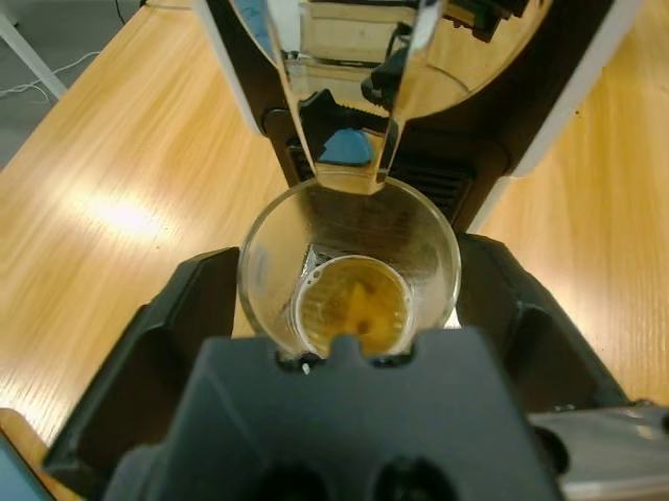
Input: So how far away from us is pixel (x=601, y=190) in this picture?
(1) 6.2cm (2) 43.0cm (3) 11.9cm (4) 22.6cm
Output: 4
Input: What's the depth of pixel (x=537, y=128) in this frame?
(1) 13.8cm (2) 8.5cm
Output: 2
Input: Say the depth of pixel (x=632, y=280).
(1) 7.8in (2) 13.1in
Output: 1
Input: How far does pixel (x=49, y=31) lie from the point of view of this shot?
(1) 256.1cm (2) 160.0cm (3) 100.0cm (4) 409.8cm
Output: 2
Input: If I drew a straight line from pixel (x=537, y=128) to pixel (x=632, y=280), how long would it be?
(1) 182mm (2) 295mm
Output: 1
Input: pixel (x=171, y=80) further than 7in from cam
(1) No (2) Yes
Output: 2
